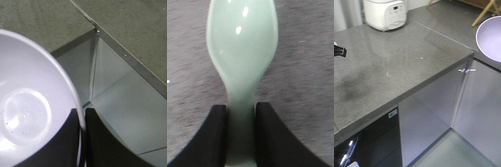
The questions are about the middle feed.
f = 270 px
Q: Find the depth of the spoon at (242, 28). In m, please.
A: 0.130
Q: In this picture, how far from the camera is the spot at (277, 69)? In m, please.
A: 0.304
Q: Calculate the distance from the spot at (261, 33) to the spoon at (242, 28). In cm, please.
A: 1.0
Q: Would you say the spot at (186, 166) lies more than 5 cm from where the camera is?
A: yes
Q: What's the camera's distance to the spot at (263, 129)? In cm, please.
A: 9.6
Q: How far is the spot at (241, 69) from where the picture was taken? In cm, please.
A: 12.6
